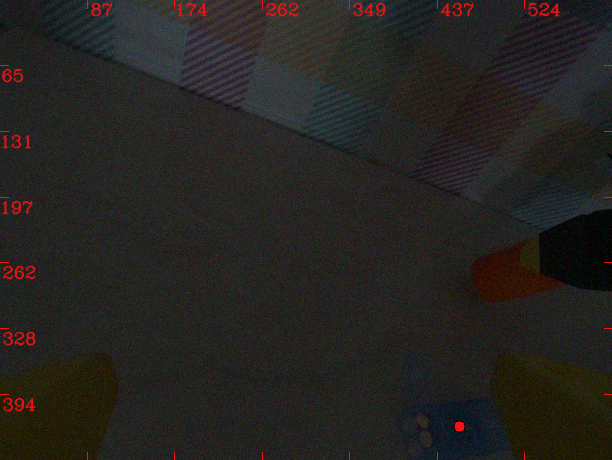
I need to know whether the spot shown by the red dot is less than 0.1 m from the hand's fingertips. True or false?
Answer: false
